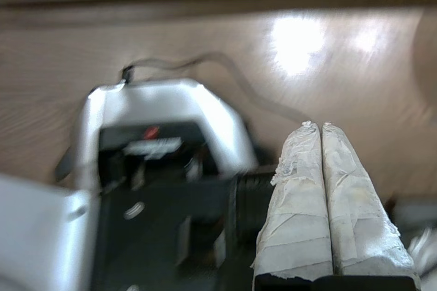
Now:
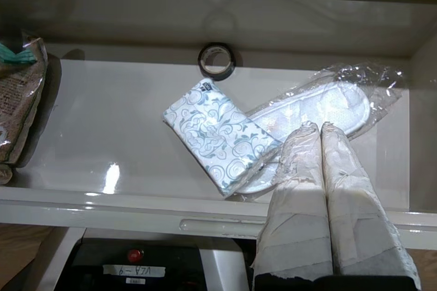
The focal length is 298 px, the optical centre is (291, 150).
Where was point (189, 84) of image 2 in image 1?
out of view
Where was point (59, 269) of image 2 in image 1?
[95, 151]
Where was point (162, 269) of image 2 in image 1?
[178, 139]
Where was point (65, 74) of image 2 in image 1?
out of view
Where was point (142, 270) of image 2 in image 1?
[161, 143]
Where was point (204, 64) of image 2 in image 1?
out of view
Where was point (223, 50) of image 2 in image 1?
out of view
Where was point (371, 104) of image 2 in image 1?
out of view
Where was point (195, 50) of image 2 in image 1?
out of view
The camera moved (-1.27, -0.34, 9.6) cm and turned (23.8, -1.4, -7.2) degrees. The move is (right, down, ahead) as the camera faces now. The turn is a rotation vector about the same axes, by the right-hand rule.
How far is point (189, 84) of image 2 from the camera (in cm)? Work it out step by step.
Match in image 1: out of view, so can't triangulate
Depth by eye ≈ 52.6 cm
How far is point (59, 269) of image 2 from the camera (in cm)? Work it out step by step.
Match in image 1: (95, 151)
Lens distortion: small
With the camera's turn undone = (95, 151) rotated by (-23.8, 1.4, 7.2) degrees = (85, 254)
Disparity in x = 85 − 59 = 26 px
Pixels from centre = 85 − 291 = -206 px
Depth = (focal length × move right − pixels from centre × move ahead) ÷ disparity = (298 × (-1.27) − (-206) × 9.6) ÷ 26 = (-378.46 − (-1977.6)) ÷ 26 = 1599.14 ÷ 26 = 61.5 cm
